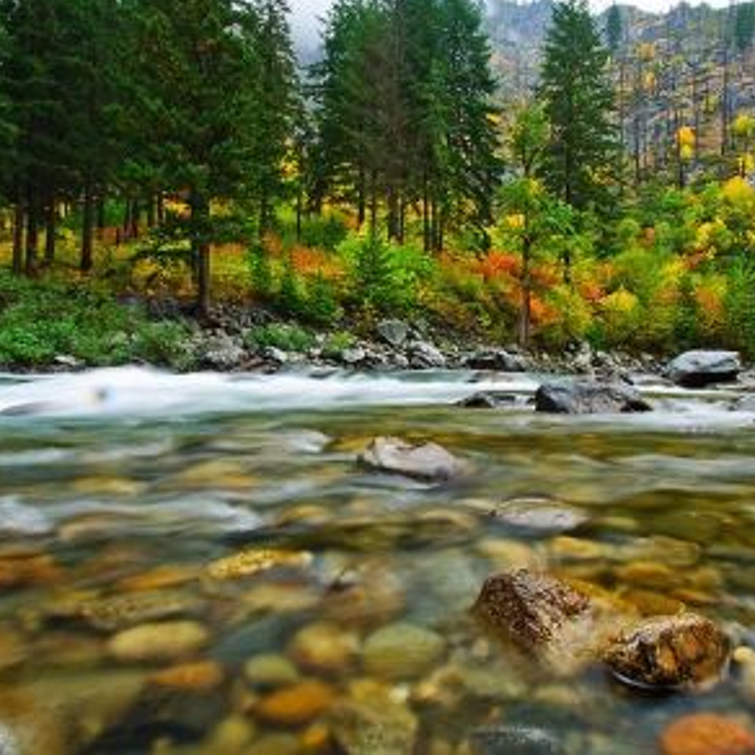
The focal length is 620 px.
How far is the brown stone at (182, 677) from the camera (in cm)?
175.6
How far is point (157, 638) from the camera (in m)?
1.95
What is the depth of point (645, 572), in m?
2.52
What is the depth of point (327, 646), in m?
1.94
